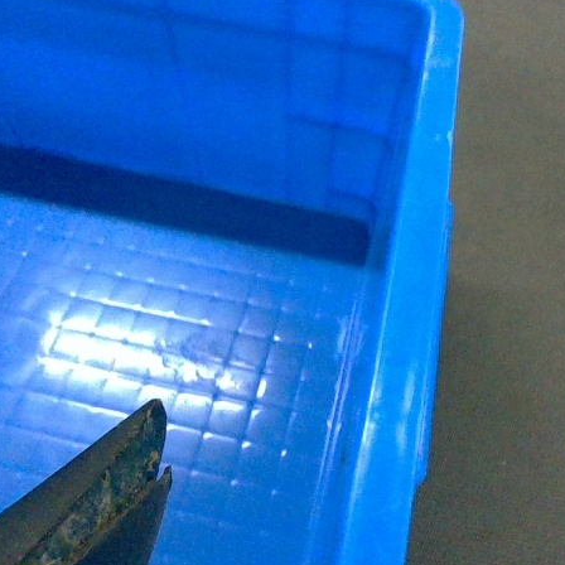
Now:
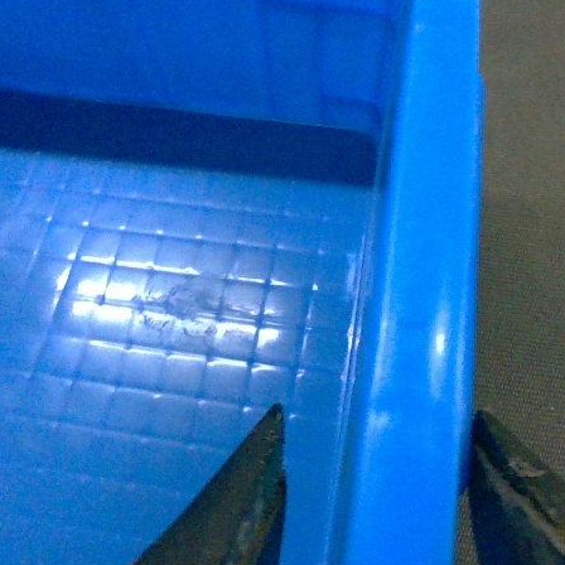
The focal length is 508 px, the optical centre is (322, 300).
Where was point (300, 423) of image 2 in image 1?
[290, 458]
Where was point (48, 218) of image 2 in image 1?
[87, 267]
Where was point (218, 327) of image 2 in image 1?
[226, 372]
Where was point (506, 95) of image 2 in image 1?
[479, 199]
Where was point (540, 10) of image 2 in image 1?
[510, 133]
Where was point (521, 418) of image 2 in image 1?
[477, 468]
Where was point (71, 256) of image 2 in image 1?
[103, 300]
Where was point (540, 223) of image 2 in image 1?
[501, 307]
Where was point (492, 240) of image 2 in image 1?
[461, 317]
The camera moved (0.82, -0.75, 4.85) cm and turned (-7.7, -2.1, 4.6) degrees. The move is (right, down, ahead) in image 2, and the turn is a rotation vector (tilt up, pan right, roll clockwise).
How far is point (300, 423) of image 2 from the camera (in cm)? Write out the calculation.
Same point in image 1: (290, 458)
Lens distortion: small
With the camera's turn undone = (290, 458) rotated by (7.7, 2.1, -4.6) degrees = (319, 387)
Shift in y = 387 − 423 = -36 px
Pixels from centre = 387 − 300 = 87 px
Depth = (focal length × move down − pixels from centre × move ahead) ÷ shift = (508 × (-0.75) − 87 × 4.85) ÷ (-36) = (-381 − 421.95) ÷ (-36) = -802.95 ÷ (-36) = 22.3 cm
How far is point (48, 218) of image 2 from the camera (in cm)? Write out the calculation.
Same point in image 1: (87, 267)
Lens distortion: small
With the camera's turn undone = (87, 267) rotated by (7.7, 2.1, -4.6) degrees = (101, 217)
Shift in x = 101 − 48 = 53 px
Pixels from centre = 101 − 322 = -221 px
Depth = (focal length × move right − pixels from centre × move ahead) ÷ shift = (508 × 0.82 − (-221) × 4.85) ÷ 53 = (416.56 − (-1071.85)) ÷ 53 = 1488.41 ÷ 53 = 28.1 cm
